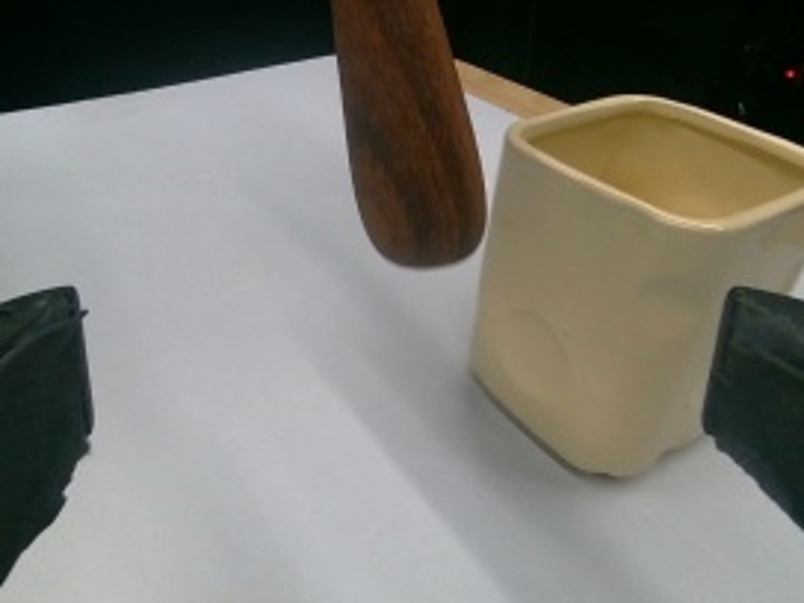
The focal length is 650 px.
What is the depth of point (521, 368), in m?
0.234
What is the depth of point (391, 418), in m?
0.255
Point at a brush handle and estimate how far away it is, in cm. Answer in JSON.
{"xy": [397, 90], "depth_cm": 13.6}
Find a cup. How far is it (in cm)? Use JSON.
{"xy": [642, 279], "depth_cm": 17.8}
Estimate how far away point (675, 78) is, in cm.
145.8
